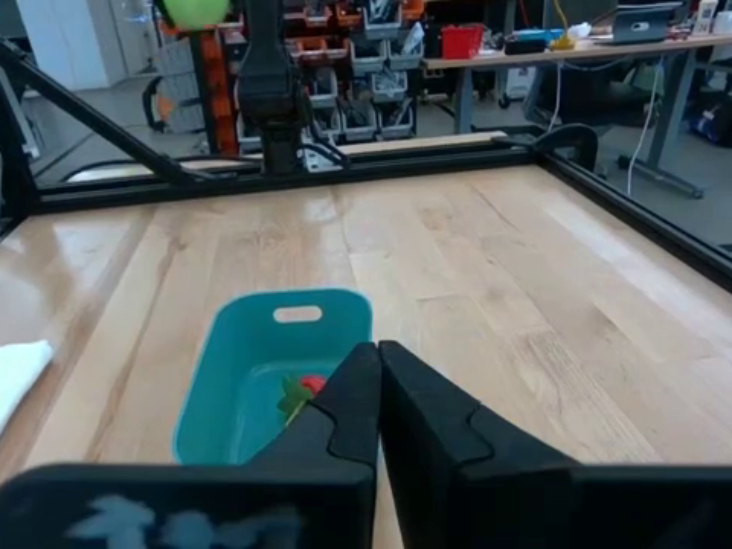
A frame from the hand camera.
| real distance point (679, 427) to point (249, 69) (meters) | 0.571 |
| more distant of point (363, 410) / point (679, 427) | point (679, 427) |
| depth order point (249, 69) vs point (708, 127) - farther | point (708, 127) |
